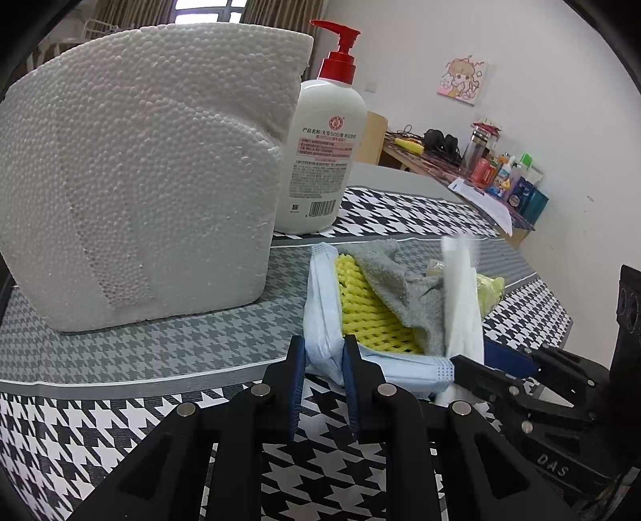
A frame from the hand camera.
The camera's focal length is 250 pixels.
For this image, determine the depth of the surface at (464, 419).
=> 2.3 inches.
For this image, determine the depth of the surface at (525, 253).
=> 32.6 inches.
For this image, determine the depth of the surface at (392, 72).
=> 51.8 inches.
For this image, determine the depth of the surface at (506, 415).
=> 3.3 inches.
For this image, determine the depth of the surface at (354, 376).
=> 3.4 inches.
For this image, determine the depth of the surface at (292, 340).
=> 4.5 inches.
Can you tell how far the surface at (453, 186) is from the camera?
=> 23.4 inches from the camera.
